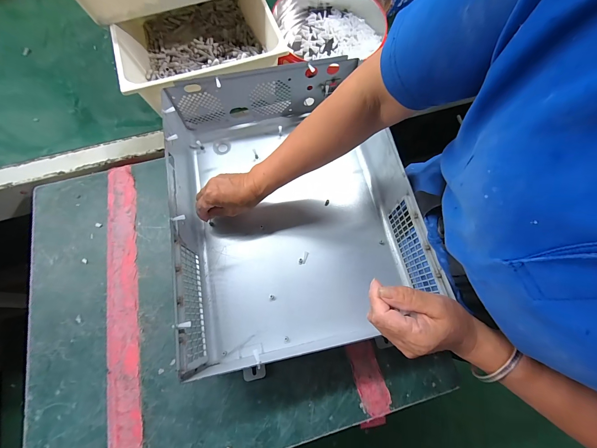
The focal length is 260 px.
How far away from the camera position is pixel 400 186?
1.262ft

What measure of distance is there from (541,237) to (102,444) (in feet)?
1.73

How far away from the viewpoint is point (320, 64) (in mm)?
434

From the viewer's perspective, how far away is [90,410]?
14.07 inches

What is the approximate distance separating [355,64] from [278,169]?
0.25 m

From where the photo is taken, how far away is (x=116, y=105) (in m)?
0.53

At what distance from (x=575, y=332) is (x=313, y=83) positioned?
1.520ft

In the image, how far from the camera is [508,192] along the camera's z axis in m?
0.18

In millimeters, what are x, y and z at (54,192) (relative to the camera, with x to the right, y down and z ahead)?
(-427, -55, 460)

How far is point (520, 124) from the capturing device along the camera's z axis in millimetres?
167

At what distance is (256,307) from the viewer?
0.41 metres

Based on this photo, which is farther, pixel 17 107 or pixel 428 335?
pixel 17 107

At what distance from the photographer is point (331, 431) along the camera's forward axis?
35.9 centimetres

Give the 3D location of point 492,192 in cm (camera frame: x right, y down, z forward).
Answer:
(13.7, -2.2, 18.5)

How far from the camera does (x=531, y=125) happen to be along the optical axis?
0.16 m

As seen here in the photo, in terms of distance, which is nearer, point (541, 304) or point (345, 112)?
point (541, 304)

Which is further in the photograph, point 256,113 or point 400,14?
point 256,113

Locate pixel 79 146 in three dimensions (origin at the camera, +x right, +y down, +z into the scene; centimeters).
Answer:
(-41.7, -14.8, 49.8)

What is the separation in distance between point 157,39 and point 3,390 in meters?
1.24

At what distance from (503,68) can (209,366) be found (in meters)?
0.45

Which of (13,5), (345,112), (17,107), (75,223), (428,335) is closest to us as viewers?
(428,335)

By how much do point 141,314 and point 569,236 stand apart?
0.49 m

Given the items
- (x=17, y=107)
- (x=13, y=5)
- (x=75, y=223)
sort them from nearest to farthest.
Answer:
(x=75, y=223) → (x=17, y=107) → (x=13, y=5)
